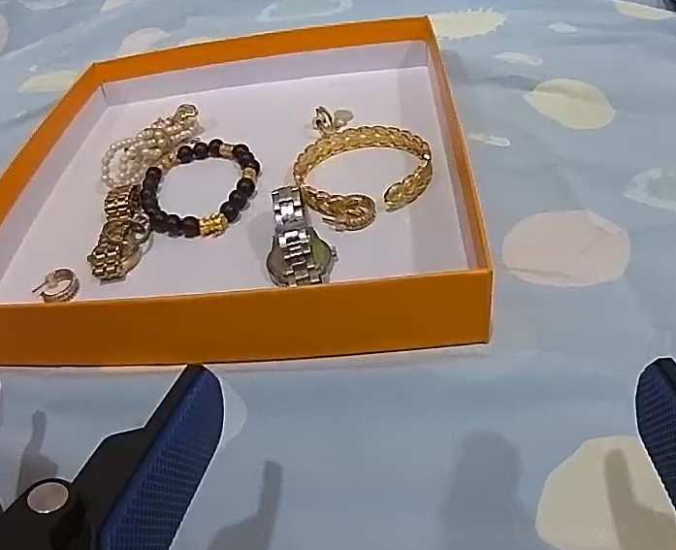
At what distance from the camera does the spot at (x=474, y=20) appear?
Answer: 38.0 centimeters
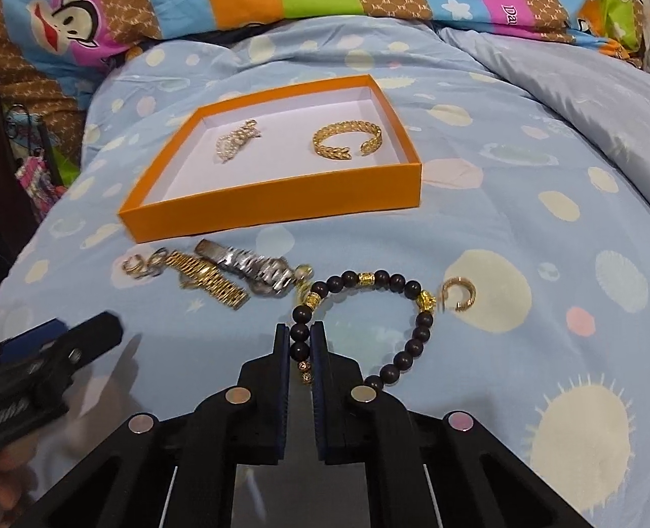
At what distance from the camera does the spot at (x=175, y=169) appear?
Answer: 26.9 centimeters
